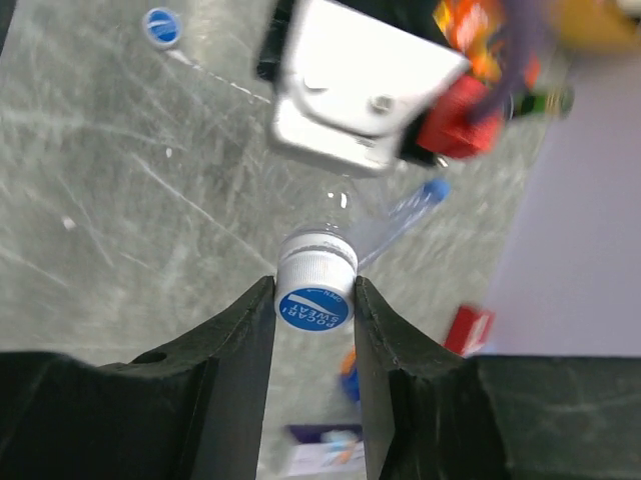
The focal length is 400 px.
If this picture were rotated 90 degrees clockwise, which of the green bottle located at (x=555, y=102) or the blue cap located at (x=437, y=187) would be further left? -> The blue cap.
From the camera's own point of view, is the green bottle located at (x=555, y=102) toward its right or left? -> Right.
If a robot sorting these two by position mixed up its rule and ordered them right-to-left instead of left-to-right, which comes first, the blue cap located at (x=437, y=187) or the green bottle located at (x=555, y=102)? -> The green bottle.
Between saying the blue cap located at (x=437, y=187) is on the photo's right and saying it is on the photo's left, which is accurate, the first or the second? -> The first.
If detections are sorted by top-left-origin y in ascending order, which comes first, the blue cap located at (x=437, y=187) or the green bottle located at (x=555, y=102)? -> The green bottle.
